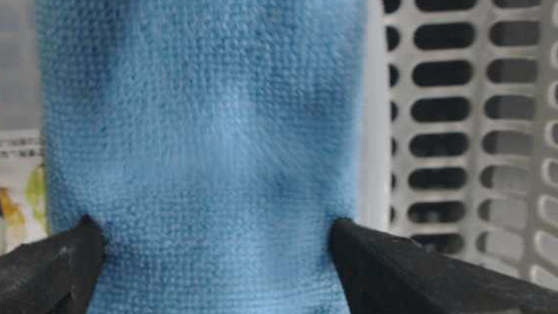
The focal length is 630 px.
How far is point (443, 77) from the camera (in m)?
0.246
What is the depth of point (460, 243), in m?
0.265
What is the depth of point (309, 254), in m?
0.159
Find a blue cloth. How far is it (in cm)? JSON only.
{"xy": [196, 297], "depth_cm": 15.7}
